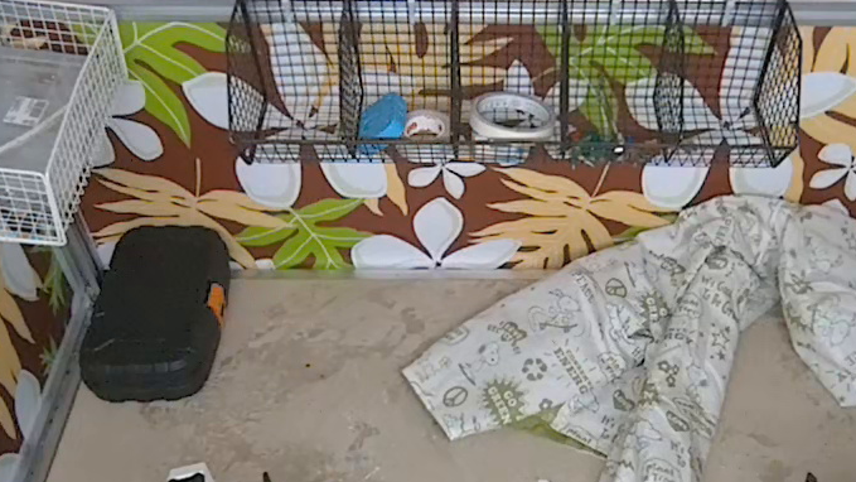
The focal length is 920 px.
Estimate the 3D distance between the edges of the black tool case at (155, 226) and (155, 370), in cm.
23.7
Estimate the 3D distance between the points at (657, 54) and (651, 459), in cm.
42.8
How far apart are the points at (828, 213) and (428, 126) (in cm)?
53.1
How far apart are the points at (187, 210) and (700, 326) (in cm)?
66.5
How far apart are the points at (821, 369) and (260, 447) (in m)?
0.67
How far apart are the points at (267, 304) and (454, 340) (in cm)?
26.6
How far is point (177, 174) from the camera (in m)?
1.15
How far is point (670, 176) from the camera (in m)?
1.16
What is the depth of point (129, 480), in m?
1.03
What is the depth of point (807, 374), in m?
1.13
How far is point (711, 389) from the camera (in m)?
1.07
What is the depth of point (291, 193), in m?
1.18
